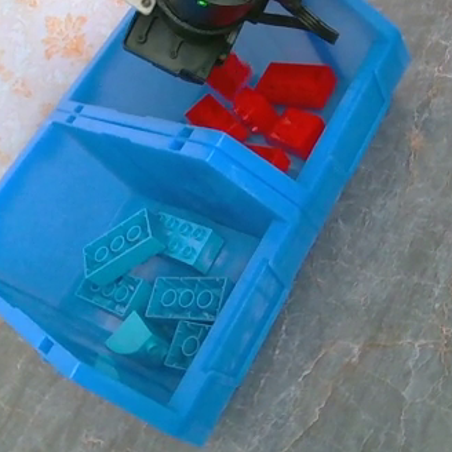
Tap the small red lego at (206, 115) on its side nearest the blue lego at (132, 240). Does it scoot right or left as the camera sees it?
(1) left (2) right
2
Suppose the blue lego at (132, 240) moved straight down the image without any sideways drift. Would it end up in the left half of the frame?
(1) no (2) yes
2
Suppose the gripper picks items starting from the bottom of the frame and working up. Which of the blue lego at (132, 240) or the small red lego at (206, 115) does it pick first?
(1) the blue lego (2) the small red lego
1
